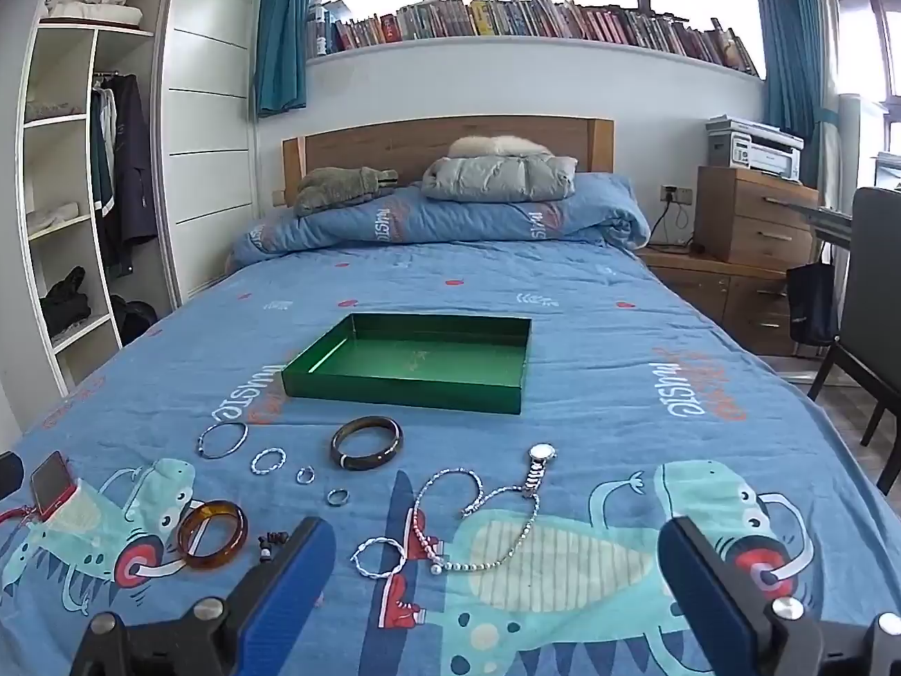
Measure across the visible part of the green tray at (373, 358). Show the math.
Real span ≈ 30.9 cm
Opposite edges: (305, 351), (525, 366)
Apparent span = √((525 − 305)² + (366 − 351)²) = 221 px
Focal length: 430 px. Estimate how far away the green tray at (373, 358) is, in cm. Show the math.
Distance from the camera = focal length × real span / apparent span = 430 × 30.9 / 221 = 60.1 cm
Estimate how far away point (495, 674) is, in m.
0.226
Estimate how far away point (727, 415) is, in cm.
46.0
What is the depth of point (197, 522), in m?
0.320
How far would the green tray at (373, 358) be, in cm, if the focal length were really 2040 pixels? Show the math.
Distance from the camera = focal length × real span / apparent span = 2040 × 30.9 / 221 = 285.2 cm
